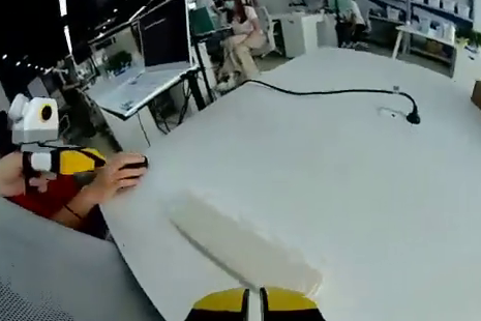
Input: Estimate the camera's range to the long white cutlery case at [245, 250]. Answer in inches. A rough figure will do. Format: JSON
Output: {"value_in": 11}
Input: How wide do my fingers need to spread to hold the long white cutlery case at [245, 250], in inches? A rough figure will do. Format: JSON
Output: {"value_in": 3}
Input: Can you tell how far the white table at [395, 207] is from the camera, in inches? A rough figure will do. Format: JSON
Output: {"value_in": 11}
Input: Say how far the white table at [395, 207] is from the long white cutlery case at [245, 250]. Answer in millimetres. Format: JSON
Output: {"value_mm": 228}
